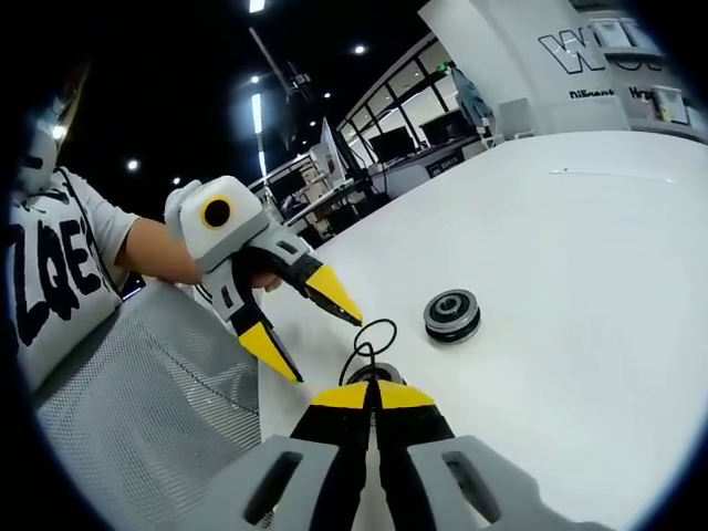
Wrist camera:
the spot at pixel (x=439, y=208) camera depth:
43.3 cm
the spot at pixel (x=510, y=306) distance from lens:
15.2 cm
the spot at pixel (x=506, y=409) depth value:
9.3 cm
the spot at pixel (x=341, y=323) depth:
25.7 cm
the spot at pixel (x=430, y=101) depth (from camera):
282.8 cm
measured depth of the spot at pixel (x=333, y=285):
15.8 cm
the spot at pixel (x=383, y=157) z distance from camera:
238.8 cm
